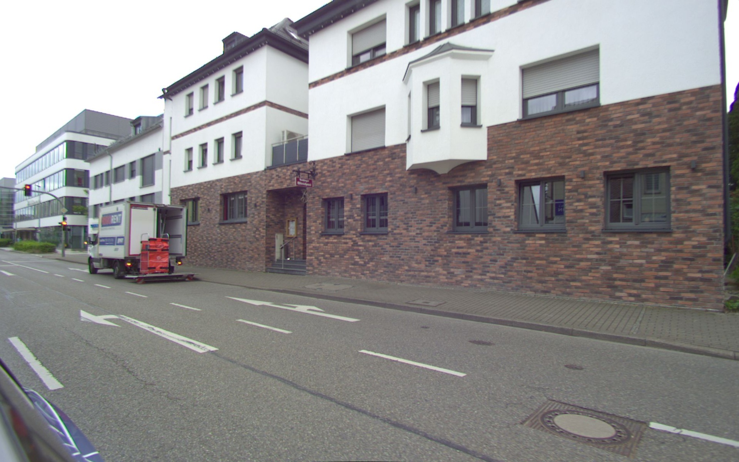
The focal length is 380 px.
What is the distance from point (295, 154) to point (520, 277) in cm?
994

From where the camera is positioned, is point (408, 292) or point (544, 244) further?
point (408, 292)

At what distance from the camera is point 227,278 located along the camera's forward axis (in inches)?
585

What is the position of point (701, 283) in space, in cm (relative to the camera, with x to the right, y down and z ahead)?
(640, 99, 729)

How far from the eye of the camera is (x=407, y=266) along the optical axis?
1161cm

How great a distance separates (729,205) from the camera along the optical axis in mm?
7116

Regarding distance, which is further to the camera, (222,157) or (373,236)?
(222,157)

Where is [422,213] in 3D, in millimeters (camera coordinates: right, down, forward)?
(1721, -452, 11273)

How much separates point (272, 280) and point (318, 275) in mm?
1692

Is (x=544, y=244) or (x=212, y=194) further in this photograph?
(x=212, y=194)

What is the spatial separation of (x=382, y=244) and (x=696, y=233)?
7.58 m

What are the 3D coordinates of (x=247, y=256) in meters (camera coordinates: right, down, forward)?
(-5.18, 1.18, 17.11)

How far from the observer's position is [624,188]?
27.6 ft

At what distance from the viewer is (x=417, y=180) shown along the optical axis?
450 inches

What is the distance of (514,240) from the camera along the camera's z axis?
31.3 ft

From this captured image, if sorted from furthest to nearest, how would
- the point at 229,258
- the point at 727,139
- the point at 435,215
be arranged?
1. the point at 229,258
2. the point at 435,215
3. the point at 727,139

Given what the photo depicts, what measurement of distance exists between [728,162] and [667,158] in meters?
0.90

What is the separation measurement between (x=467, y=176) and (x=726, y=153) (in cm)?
510

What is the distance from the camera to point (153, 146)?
90.7 ft

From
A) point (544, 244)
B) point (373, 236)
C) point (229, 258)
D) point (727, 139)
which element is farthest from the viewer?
point (229, 258)

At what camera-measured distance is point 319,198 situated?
14.2m

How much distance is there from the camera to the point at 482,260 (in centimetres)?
1006

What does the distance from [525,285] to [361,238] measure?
5432 millimetres
